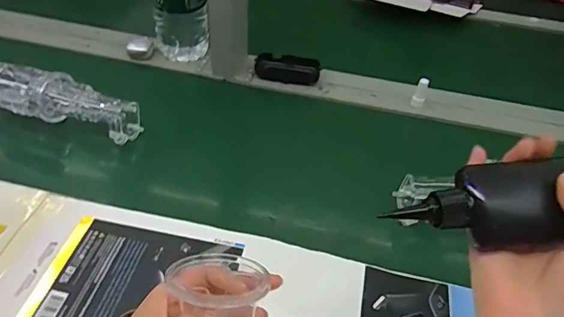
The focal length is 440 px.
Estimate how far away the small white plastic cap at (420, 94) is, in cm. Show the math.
Edges: (425, 78), (414, 108)
True size ≈ 5.2 cm
Apparent size = √((425 − 414)² + (108 − 78)²) = 32 px
Distance from the camera = focal length × true size ÷ apparent size = 440 × 5.2 ÷ 32 = 71.5 cm
